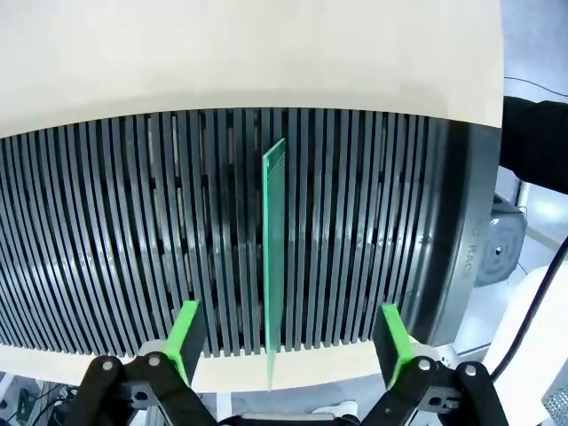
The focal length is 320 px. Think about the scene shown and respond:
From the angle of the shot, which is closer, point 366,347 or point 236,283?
point 236,283

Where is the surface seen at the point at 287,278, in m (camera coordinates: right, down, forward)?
(0.002, 0.039, 0.214)

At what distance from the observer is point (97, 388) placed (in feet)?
0.24

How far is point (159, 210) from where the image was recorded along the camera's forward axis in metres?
0.18

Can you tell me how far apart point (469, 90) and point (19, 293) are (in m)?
0.39

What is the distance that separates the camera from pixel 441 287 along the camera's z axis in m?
0.21

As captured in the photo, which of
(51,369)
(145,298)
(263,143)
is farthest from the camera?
(51,369)

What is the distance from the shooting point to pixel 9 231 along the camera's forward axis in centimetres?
16.7

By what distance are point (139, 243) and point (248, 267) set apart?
7.3 centimetres

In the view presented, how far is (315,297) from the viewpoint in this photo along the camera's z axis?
224 mm

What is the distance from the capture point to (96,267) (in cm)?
19.0

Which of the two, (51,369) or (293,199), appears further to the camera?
(51,369)

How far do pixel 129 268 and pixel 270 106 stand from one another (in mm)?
138

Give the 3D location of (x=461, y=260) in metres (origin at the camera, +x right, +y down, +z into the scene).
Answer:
(0.129, 0.028, 0.205)

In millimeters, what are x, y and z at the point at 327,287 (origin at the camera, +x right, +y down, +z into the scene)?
(31, 47, 224)

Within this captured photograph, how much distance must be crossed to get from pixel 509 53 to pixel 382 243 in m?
1.53

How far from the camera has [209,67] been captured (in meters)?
0.18

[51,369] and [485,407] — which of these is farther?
[51,369]

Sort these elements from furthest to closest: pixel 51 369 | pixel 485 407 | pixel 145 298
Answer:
pixel 51 369
pixel 145 298
pixel 485 407

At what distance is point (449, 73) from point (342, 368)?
0.908 ft

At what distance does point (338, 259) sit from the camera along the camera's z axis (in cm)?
21.2

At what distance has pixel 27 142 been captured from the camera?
151mm

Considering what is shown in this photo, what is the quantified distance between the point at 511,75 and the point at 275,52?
1529 millimetres
